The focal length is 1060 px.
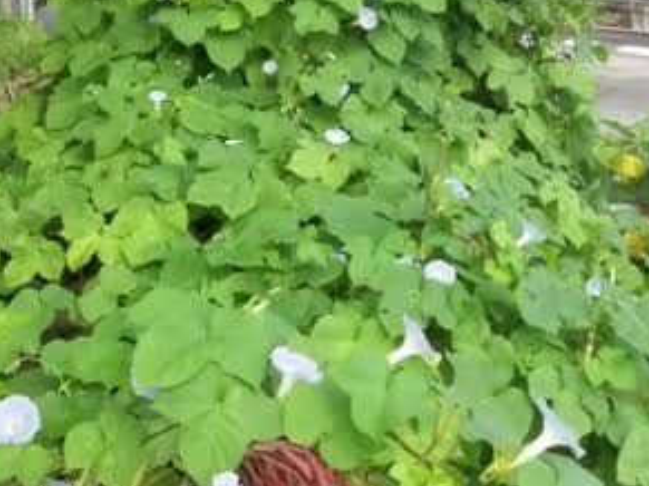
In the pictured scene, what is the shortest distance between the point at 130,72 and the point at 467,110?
71cm

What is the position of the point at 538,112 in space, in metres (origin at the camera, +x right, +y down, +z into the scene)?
(0.50, -0.31, 2.51)

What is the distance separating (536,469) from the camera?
4.02 ft

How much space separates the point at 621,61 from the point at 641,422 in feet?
37.4

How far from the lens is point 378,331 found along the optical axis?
1.34 metres

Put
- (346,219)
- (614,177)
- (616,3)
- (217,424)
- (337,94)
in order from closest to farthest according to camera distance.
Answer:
1. (217,424)
2. (346,219)
3. (337,94)
4. (614,177)
5. (616,3)

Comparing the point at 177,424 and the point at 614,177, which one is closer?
the point at 177,424

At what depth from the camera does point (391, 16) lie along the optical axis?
2.15 metres

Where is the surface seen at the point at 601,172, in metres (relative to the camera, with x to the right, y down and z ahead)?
(0.72, -0.19, 2.81)

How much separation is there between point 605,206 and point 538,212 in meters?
0.80

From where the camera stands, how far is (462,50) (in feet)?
7.83

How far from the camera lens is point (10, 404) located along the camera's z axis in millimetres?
1072

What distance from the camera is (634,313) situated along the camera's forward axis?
5.55 ft

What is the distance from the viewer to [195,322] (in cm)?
116

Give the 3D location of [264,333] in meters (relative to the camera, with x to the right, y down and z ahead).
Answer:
(-0.07, 0.10, 1.16)

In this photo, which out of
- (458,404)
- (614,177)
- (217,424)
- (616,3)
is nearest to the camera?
(217,424)

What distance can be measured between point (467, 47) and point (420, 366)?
4.25ft

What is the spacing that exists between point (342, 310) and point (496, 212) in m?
0.41

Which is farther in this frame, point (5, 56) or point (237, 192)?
point (5, 56)

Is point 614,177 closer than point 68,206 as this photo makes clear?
No

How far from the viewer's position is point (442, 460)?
1166mm

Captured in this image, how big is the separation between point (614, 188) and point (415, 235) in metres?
1.46

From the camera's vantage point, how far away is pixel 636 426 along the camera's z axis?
5.10 ft
